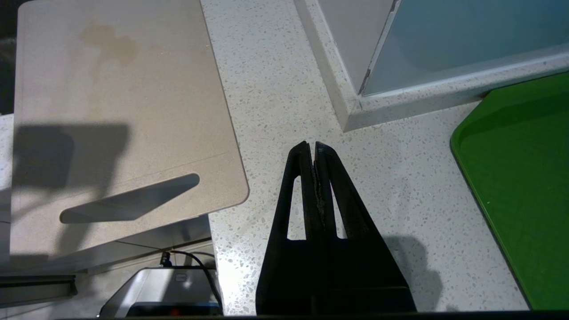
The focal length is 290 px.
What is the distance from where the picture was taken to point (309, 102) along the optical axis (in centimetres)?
35.3

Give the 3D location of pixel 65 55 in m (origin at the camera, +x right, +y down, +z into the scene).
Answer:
(-0.299, -0.145, 0.382)

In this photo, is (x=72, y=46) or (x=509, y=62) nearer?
(x=509, y=62)

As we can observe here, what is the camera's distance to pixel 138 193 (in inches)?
12.58

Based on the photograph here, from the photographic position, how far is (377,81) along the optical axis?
0.922ft

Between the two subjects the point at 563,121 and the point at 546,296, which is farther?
the point at 563,121

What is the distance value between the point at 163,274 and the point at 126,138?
854mm

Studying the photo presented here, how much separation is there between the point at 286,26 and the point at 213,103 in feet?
0.51

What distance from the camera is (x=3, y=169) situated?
327 mm

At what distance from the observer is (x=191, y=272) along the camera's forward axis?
1.03m

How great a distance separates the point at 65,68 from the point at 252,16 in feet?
0.86

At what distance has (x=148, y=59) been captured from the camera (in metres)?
0.38

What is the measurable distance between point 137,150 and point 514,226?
1.389 feet

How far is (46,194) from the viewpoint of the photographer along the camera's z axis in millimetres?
319

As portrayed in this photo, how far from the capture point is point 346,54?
0.30 metres

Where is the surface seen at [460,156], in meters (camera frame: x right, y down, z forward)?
(0.194, -0.006, 0.314)

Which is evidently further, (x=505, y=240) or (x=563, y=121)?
(x=563, y=121)
